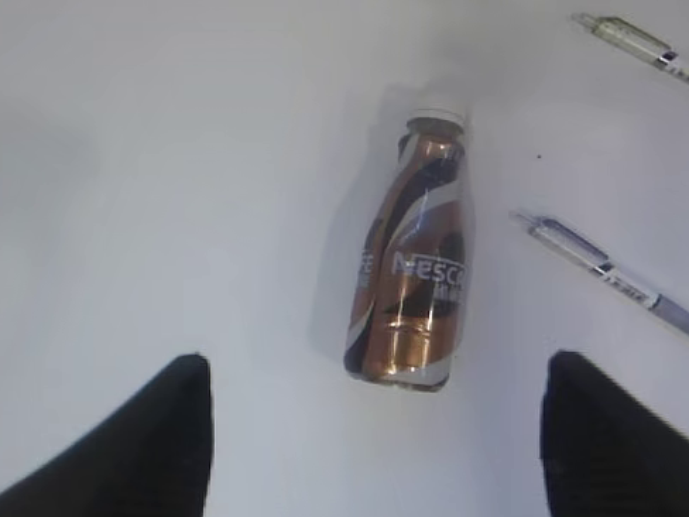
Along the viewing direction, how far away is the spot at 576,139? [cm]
About 41.8 centimeters
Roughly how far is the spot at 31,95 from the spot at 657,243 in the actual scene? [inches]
About 15.0 inches
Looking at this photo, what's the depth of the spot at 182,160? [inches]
About 16.2 inches
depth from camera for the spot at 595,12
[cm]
About 42.3 centimeters
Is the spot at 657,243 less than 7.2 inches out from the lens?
Nope
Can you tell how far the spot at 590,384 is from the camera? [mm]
About 105 millimeters
